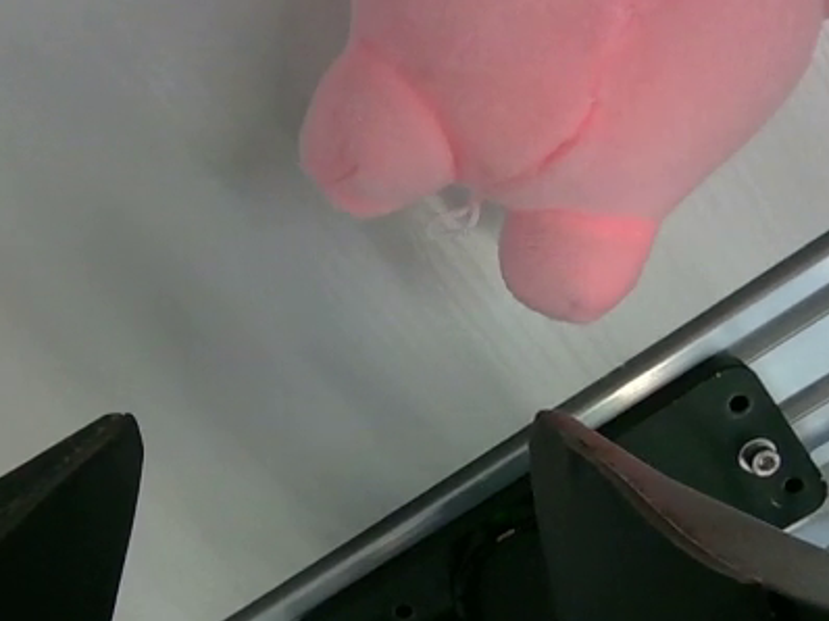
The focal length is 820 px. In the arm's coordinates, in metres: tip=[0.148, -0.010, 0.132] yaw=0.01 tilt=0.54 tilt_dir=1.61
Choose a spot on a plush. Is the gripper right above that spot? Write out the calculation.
Plush: pixel (592, 7)
Where the gripper would land: (343, 266)
Offset right in the image ≈ 0.052 m
Offset up in the image ≈ 0.074 m
Image right, in the arm's axes = (cos(yaw), sin(yaw)) = (cos(0.01), sin(0.01)) = (1.000, 0.010)
Image up, in the arm's axes = (-sin(yaw), cos(yaw)) = (-0.010, 1.000)
Move = offset right * image right + offset up * image up = 0.052 * (1.000, 0.010) + 0.074 * (-0.010, 1.000) = (0.051, 0.075) m
Goal = tip + move = (0.148, -0.010) + (0.051, 0.075) = (0.199, 0.065) m
Distance to move = sqrt(0.051^2 + 0.075^2) = 0.091 m
Lined up (within 0.02 m)? 0.091 >= 0.02, so no
